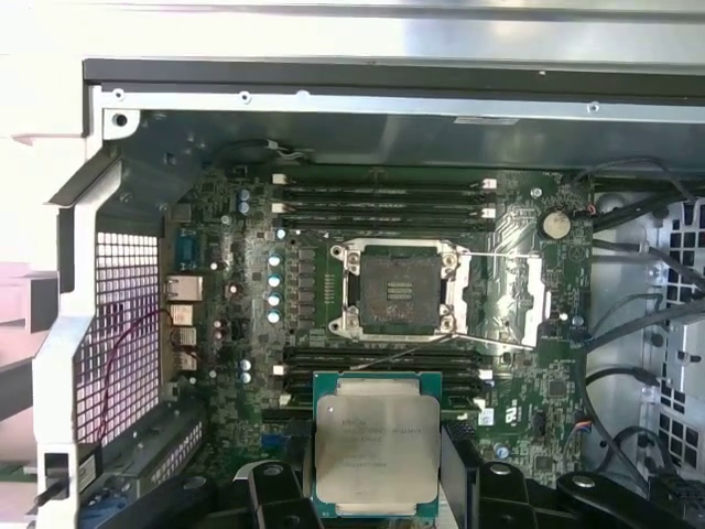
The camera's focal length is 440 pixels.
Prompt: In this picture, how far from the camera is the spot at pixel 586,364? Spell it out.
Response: Thirty-four centimetres.

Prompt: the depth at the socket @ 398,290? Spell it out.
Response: Thirty-two centimetres.

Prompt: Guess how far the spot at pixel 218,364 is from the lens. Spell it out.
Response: Thirty-three centimetres.

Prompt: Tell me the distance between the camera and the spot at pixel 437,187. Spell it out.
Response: Thirty-two centimetres.

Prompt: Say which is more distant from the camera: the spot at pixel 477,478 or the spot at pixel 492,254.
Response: The spot at pixel 492,254.

